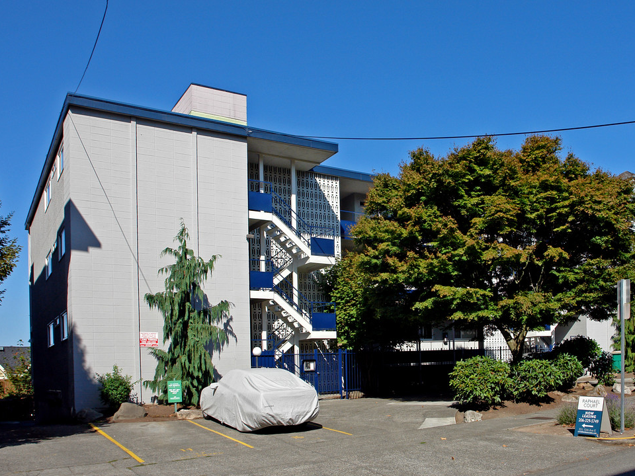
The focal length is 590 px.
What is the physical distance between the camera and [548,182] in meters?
16.0

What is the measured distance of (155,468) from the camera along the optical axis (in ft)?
32.8

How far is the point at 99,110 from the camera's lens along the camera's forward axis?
18.6 metres

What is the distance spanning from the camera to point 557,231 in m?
15.9

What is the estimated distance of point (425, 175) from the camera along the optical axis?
1706cm

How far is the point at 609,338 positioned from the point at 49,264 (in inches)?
1215

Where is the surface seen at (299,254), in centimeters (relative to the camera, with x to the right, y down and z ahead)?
(-68, 63, 2290)

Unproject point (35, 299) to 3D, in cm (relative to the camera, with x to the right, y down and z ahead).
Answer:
(-1329, 288, 2815)

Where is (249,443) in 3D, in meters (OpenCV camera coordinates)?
(-1.39, 4.18, 11.99)

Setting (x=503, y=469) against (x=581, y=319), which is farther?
(x=581, y=319)

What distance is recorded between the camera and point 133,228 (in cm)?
1872

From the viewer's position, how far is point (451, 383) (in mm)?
15057

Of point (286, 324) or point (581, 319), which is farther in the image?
point (581, 319)

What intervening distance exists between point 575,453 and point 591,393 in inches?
308

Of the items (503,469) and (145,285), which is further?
(145,285)

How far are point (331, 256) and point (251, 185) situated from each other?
4.28 m

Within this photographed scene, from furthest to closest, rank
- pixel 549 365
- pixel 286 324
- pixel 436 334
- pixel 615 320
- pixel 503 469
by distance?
pixel 436 334 > pixel 286 324 > pixel 615 320 > pixel 549 365 > pixel 503 469

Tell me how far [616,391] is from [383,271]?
7748mm

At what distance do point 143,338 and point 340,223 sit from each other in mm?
10896

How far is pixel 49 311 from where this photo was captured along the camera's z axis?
23.0m

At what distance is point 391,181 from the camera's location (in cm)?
1861

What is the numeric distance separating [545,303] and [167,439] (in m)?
10.0

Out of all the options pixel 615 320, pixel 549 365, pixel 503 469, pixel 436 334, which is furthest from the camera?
pixel 436 334
